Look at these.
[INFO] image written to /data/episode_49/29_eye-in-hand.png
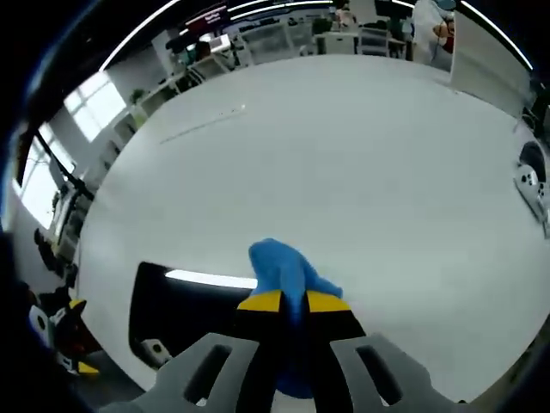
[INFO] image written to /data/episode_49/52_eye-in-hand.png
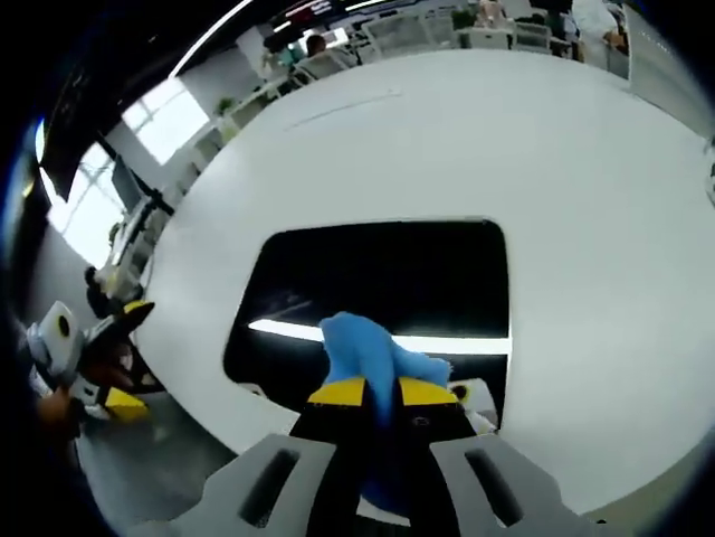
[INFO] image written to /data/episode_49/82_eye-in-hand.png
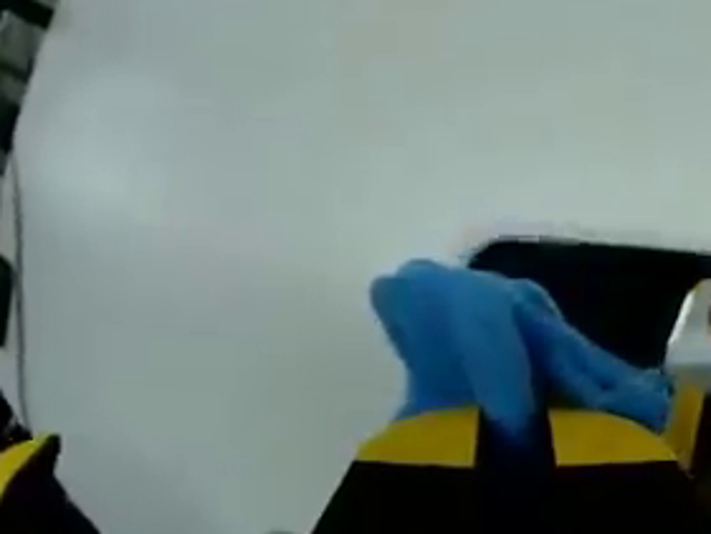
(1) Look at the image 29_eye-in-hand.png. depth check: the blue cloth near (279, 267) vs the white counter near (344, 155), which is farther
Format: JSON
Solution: {"result": "white counter"}
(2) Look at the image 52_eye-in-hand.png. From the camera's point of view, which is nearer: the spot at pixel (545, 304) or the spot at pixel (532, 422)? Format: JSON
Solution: {"result": "spot at pixel (532, 422)"}
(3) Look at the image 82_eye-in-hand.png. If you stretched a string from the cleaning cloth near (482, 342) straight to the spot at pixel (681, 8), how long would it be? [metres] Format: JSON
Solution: {"result_m": 0.111}
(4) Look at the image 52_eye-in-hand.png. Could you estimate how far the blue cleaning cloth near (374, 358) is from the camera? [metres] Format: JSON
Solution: {"result_m": 0.107}
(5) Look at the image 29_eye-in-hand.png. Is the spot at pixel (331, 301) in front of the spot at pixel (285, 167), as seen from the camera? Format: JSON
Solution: {"result": true}
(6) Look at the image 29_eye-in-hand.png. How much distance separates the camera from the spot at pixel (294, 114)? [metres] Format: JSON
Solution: {"result_m": 0.328}
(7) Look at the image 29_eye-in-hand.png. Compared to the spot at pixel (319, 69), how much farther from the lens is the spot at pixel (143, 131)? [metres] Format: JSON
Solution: {"result_m": 0.132}
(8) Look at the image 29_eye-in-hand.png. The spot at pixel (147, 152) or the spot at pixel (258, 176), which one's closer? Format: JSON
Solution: {"result": "spot at pixel (258, 176)"}
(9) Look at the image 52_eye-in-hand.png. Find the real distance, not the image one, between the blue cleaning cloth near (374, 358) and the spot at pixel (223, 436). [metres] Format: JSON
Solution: {"result_m": 0.184}
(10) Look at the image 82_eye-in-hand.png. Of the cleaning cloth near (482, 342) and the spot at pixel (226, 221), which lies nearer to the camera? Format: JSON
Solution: {"result": "cleaning cloth near (482, 342)"}
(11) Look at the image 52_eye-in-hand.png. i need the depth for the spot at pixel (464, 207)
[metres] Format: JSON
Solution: {"result_m": 0.181}
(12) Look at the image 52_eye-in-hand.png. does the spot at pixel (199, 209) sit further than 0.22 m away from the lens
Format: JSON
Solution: {"result": true}
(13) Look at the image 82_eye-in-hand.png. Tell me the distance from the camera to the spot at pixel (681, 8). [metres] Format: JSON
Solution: {"result_m": 0.118}
